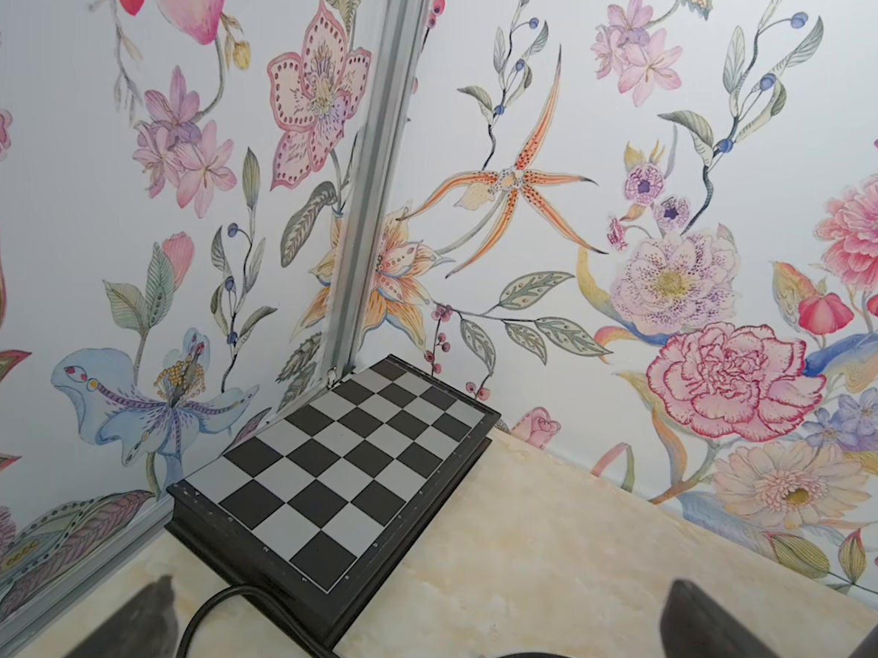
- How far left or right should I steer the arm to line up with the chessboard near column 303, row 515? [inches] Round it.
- Looks like 4 inches left.
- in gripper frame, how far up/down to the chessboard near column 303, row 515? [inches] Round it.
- You'd move 8 inches down.
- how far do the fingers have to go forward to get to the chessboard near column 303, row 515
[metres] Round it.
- 0.22 metres forward.
